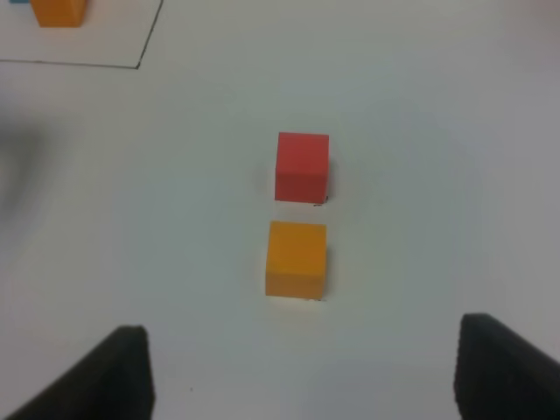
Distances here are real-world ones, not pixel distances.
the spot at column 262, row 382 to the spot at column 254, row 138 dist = 217 millimetres
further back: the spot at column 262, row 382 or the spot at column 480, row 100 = the spot at column 480, row 100
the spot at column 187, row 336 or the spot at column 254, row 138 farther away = the spot at column 254, row 138
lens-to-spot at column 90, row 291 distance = 391 millimetres
